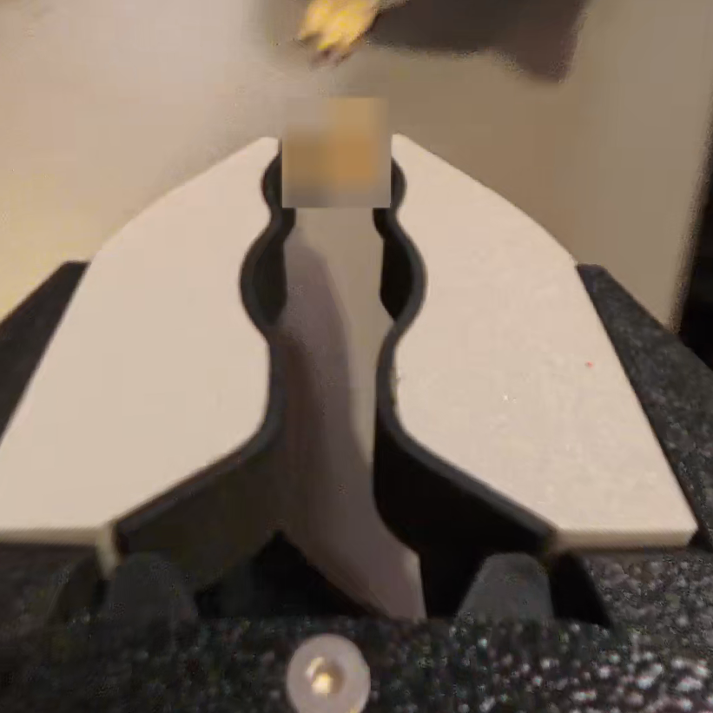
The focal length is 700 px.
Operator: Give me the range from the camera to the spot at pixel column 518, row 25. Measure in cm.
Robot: 22.2 centimetres.
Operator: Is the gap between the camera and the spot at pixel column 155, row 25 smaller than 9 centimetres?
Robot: Nope.
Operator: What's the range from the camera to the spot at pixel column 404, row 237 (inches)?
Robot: 3.8 inches.
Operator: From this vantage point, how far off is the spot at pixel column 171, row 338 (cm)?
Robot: 8.3 centimetres.
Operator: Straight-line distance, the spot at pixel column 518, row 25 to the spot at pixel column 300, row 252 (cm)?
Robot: 12.3 centimetres.
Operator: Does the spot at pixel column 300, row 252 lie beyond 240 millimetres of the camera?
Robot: Nope.
